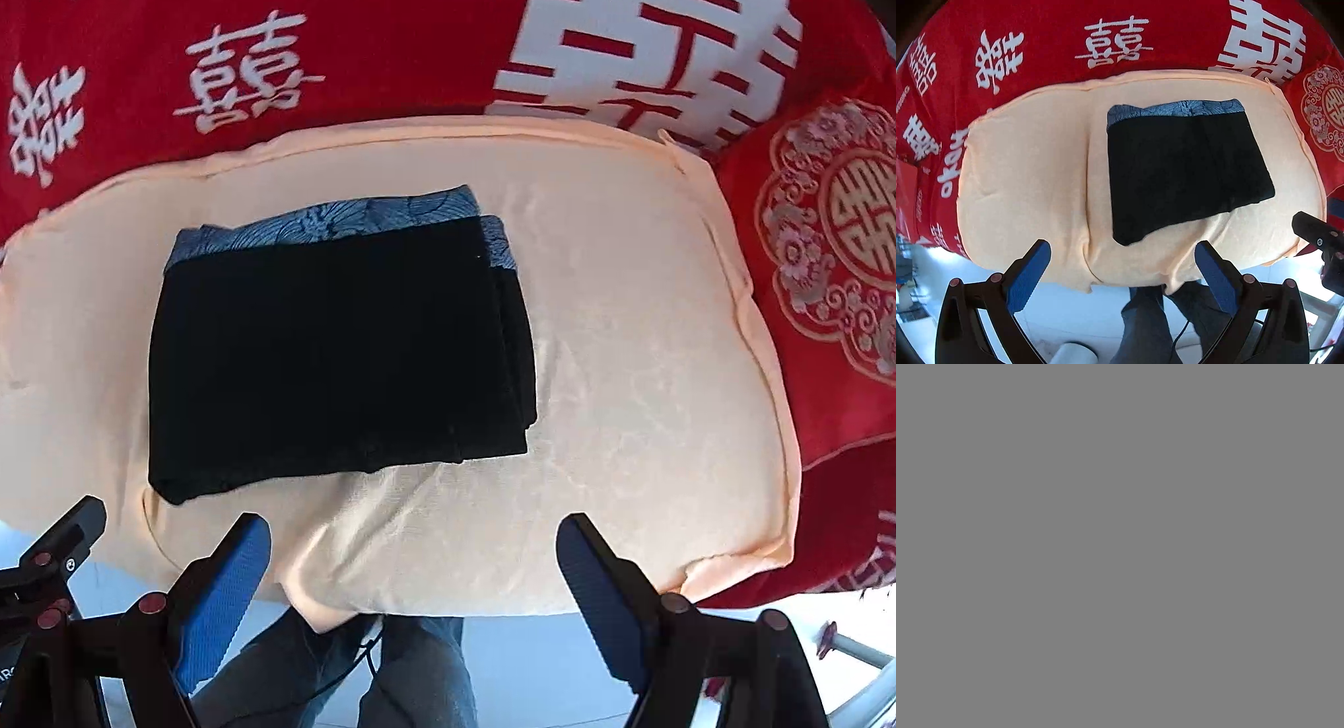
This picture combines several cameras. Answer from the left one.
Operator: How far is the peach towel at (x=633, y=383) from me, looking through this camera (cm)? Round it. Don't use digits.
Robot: Thirty-two centimetres
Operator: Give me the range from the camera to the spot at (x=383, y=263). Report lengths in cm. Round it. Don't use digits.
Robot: Twenty-six centimetres
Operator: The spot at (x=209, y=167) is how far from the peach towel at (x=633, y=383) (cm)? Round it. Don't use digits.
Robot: Fifty-one centimetres
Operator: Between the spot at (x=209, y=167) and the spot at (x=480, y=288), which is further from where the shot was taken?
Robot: The spot at (x=209, y=167)
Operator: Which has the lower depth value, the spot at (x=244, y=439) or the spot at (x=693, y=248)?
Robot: The spot at (x=244, y=439)
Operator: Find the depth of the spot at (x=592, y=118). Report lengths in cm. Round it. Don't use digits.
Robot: Thirty-nine centimetres
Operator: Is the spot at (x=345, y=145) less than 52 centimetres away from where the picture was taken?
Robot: Yes
